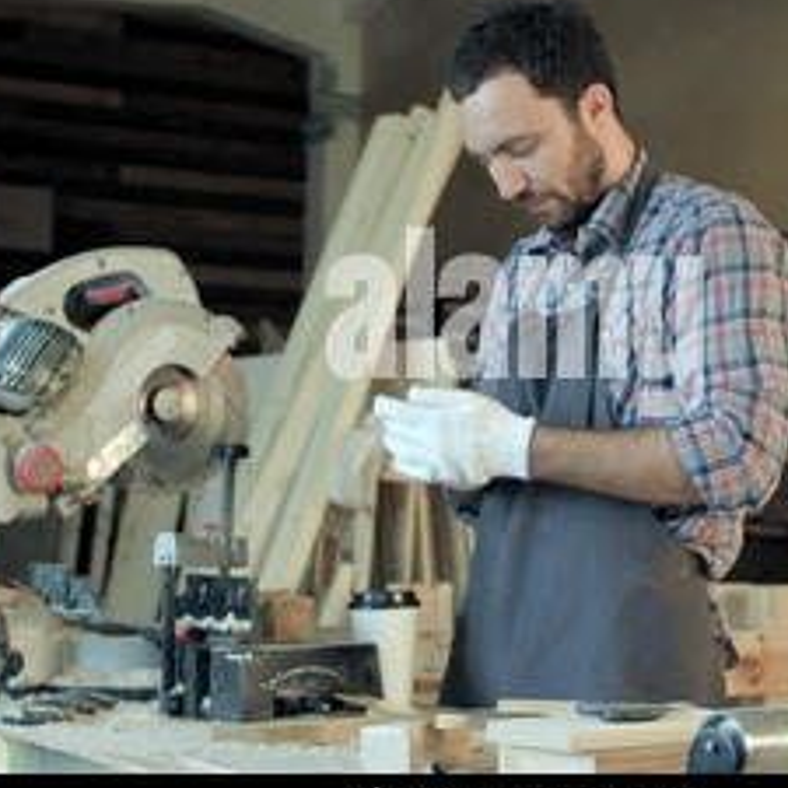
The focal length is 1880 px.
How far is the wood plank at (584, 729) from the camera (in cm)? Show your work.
Edge pixels: (485, 739), (702, 724)
True size ≈ 19.3 cm
Size in pixels = √((702 − 485)² + (739 − 724)²) = 218 px
Distance from the camera = focal length × true size / size in pixels = 1880 × 19.3 / 218 = 166.4 cm
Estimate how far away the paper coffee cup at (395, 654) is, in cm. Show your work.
Edge pixels: (399, 587), (394, 707)
True size ≈ 15.1 cm
Size in pixels = √((399 − 394)² + (707 − 587)²) = 120 px
Distance from the camera = focal length × true size / size in pixels = 1880 × 15.1 / 120 = 236.6 cm
